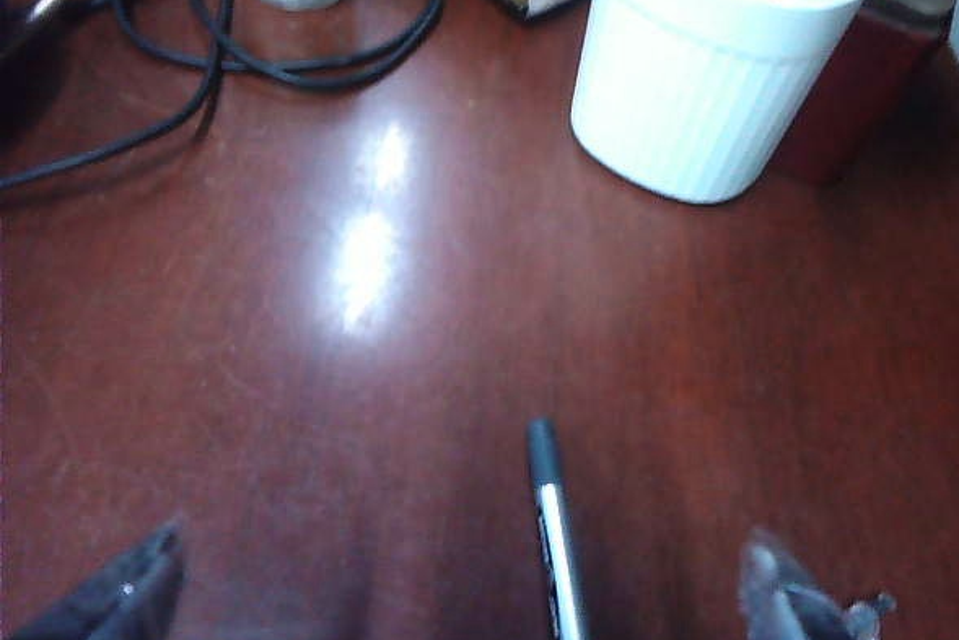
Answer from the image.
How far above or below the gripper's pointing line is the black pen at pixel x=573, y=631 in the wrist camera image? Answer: down by 3.9 inches
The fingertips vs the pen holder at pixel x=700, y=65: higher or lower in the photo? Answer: lower
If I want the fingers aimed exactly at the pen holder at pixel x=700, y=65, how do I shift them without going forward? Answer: right by 2.4 inches, then up by 0.8 inches
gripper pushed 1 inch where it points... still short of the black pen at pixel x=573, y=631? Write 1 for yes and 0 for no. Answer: 1
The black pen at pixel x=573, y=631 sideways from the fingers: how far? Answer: right by 0.7 inches
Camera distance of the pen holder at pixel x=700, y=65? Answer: about 9.6 inches
